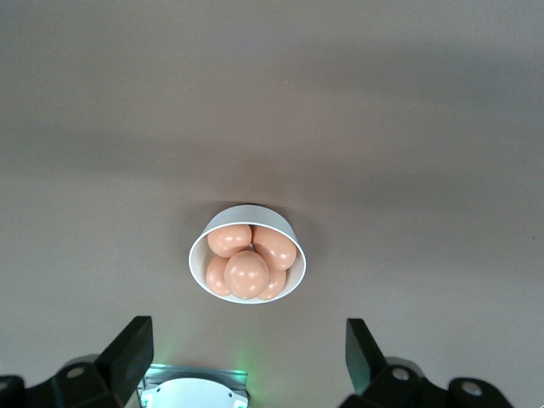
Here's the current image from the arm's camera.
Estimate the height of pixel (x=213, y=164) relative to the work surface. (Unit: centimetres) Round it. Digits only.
0
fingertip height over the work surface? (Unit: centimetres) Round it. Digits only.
18
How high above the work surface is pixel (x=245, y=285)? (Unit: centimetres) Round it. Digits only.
8
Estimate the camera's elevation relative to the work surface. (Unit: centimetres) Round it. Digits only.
28
